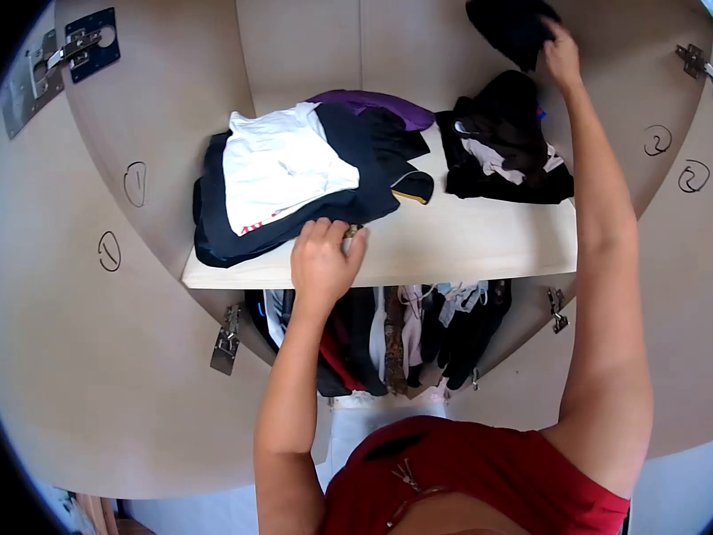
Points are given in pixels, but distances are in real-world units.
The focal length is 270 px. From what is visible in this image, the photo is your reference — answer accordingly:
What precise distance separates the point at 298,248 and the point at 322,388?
81.2 centimetres

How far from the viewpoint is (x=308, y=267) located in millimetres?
343

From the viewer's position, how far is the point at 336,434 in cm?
153.1

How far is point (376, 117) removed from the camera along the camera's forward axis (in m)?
0.53

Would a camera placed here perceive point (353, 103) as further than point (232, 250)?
Yes

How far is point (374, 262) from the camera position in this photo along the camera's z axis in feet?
1.29

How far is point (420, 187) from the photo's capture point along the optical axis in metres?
0.47

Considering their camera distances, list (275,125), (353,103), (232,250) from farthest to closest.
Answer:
(353,103) → (275,125) → (232,250)

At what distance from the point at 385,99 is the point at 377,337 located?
627 mm

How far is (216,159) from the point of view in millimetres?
447

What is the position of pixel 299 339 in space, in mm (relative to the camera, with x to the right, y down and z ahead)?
(-74, 92, 340)

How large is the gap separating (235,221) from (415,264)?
0.921ft

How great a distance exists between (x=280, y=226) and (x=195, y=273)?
0.568 feet

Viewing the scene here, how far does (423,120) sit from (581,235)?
510mm

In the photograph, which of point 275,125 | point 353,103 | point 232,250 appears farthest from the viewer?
point 353,103

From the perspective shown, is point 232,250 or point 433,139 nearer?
point 232,250

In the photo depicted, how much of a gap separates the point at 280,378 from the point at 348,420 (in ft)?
4.95

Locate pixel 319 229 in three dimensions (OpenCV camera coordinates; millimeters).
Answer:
(-50, -50, 363)

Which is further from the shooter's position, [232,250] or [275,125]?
[275,125]

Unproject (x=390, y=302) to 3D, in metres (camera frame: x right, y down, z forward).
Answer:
(0.085, 0.088, 0.680)

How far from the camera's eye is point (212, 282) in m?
0.40

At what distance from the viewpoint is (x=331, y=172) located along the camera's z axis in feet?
1.37

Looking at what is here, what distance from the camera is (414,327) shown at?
0.71m
